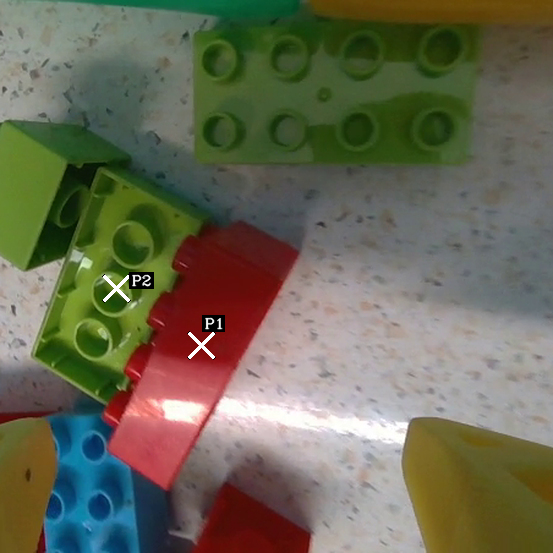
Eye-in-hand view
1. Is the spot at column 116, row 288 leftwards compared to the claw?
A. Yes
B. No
A.
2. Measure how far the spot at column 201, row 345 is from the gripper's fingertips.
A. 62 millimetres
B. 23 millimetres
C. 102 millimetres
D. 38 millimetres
B.
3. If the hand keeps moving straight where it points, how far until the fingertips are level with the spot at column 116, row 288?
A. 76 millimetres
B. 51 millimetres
B.
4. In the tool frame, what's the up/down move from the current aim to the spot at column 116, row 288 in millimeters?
6 millimetres up
